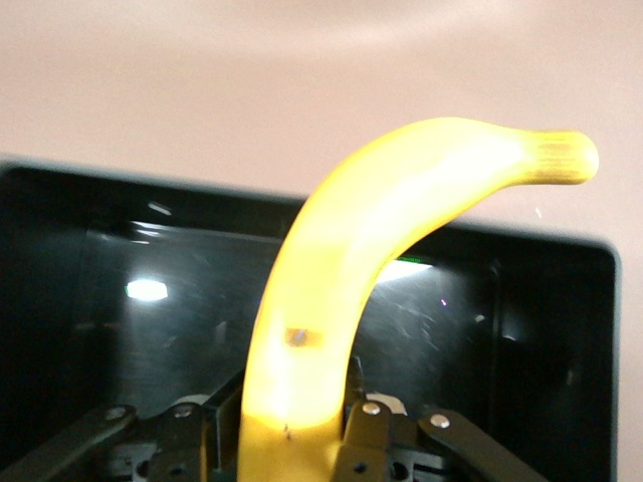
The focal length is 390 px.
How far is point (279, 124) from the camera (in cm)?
29.9
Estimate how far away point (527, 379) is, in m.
0.268
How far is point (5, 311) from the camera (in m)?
0.196
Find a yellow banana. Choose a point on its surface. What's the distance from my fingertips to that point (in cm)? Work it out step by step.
Where the fingertips would meet: at (300, 392), depth: about 16.4 cm
Yellow banana: at (403, 186), depth: about 11.5 cm
Ahead = object depth - fingertip depth = 11.5 - 16.4 = -4.9 cm
Right of the fingertips: about 3.4 cm
Down from the fingertips: about -8.0 cm
Distance = sqrt(ahead^2 + right^2 + down^2) = sqrt((-4.9)^2 + 3.4^2 + (-8.0)^2) = 10.0 cm
